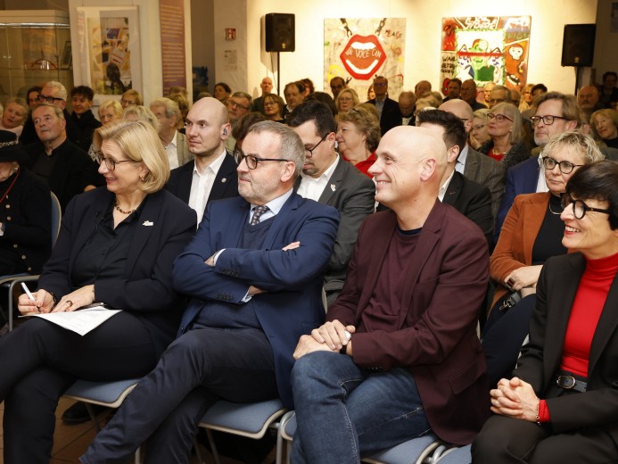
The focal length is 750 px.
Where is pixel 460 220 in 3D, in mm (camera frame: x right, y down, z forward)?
(541, -40, 2681)

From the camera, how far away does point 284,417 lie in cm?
268

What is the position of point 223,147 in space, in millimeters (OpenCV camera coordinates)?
(-514, -506, 4490)

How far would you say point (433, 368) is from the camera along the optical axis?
2586 mm

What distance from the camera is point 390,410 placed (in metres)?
2.48

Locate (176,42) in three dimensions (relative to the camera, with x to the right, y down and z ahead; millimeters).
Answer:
(-1740, -2481, 9784)

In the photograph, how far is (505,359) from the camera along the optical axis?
2853mm

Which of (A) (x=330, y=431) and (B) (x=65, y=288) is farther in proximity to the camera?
(B) (x=65, y=288)

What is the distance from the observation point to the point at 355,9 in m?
14.0

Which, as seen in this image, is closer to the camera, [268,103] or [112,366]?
[112,366]

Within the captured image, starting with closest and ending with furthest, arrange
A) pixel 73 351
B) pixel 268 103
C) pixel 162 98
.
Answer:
pixel 73 351 < pixel 162 98 < pixel 268 103

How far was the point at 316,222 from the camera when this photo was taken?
122 inches

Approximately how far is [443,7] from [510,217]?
11.0 metres

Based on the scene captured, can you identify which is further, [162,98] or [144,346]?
[162,98]

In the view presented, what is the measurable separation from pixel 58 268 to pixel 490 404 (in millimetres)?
1981

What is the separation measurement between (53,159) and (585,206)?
431cm

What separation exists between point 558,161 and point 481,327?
1.02 meters

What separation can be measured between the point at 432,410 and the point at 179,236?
1.41m

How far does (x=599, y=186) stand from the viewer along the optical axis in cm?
233

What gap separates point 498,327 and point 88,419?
2.21 m

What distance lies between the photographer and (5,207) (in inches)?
179

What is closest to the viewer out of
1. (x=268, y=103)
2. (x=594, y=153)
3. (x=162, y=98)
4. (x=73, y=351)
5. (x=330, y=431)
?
(x=330, y=431)

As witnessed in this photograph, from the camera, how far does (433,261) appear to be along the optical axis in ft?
8.57
